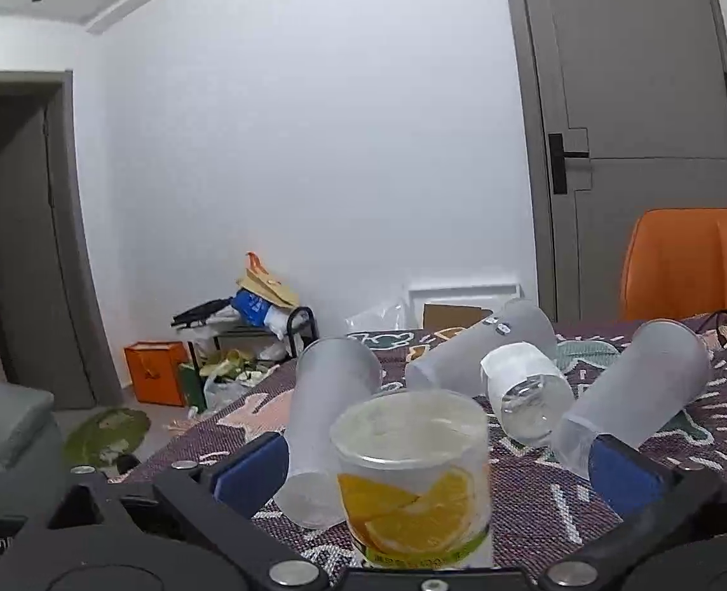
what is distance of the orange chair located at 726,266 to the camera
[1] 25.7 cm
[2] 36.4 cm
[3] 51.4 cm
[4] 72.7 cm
[4]
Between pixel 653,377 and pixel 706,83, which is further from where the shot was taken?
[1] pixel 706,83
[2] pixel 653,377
[1]
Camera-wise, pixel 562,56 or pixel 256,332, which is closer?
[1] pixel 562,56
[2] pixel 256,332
[1]
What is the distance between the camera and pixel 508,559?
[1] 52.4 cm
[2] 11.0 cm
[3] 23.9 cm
[3]
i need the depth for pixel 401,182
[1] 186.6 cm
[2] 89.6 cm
[1]
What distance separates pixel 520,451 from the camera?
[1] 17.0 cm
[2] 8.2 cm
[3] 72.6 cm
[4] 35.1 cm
[4]
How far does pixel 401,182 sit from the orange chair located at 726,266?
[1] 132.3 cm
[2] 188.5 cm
[1]
